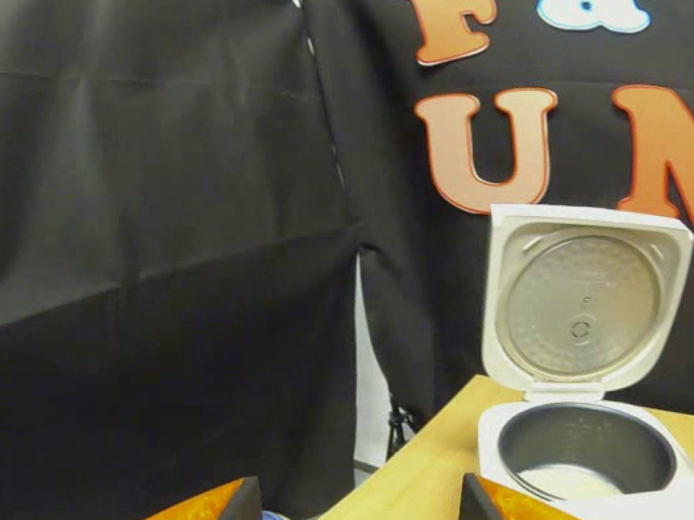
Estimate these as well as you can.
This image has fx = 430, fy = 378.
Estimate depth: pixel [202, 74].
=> approximately 733 millimetres
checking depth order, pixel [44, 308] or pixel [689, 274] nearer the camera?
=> pixel [44, 308]
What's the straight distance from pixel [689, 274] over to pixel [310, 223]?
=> approximately 813 millimetres
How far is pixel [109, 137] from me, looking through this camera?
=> approximately 565 millimetres
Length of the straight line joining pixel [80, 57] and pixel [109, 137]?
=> approximately 184 millimetres
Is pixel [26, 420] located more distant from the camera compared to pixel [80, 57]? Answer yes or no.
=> no
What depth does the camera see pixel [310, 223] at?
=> approximately 976 millimetres
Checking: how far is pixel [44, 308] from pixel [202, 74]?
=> approximately 571 millimetres
